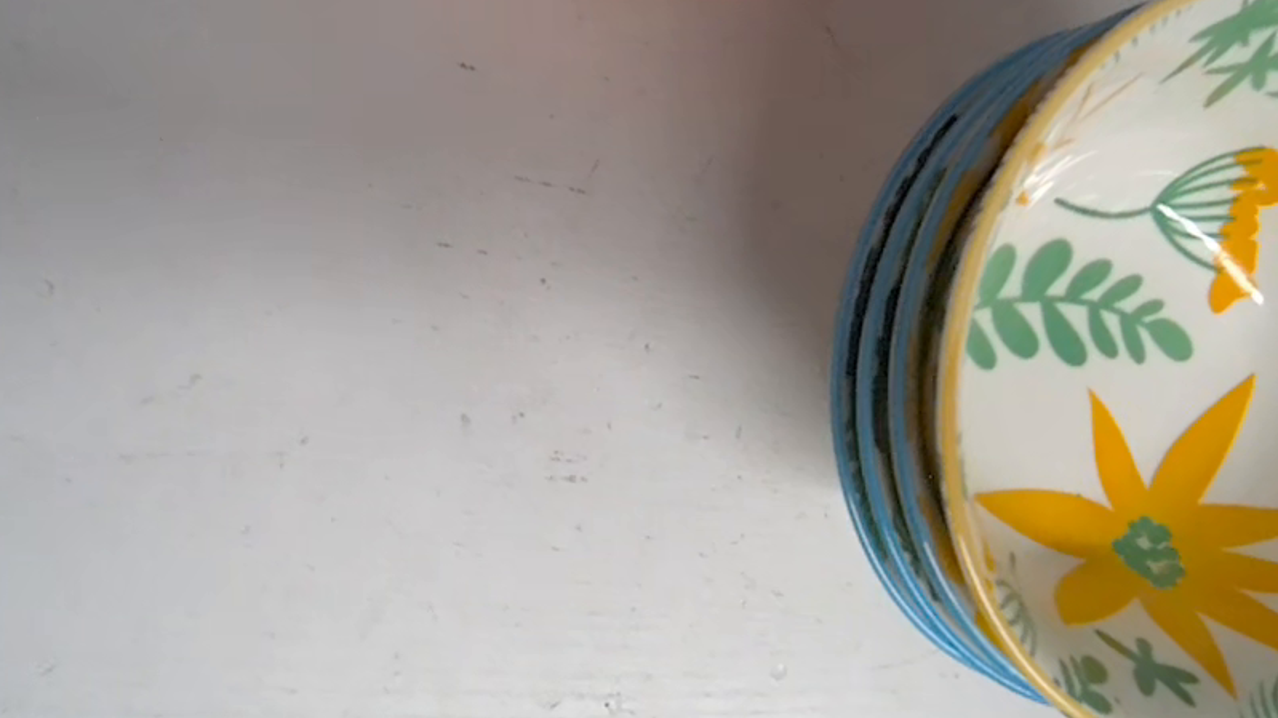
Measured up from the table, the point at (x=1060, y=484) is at 48 mm.
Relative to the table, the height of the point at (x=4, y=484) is 0 mm.
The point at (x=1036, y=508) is 49 mm above the table.
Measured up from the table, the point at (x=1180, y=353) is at 49 mm.
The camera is 230 mm above the table.
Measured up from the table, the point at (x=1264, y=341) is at 55 mm.
